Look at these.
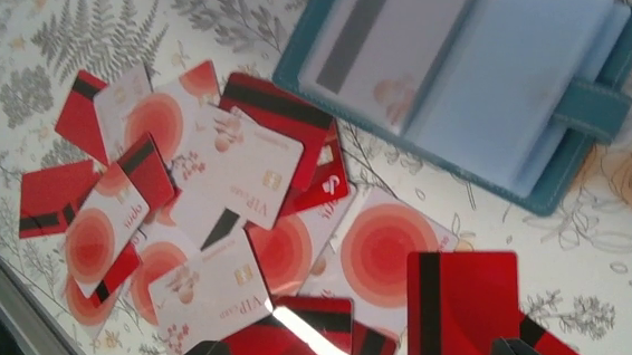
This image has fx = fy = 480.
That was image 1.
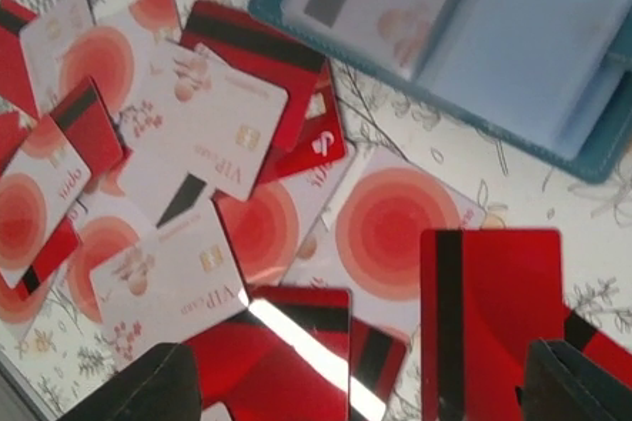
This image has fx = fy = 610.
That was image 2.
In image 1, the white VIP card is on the left.
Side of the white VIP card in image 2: left.
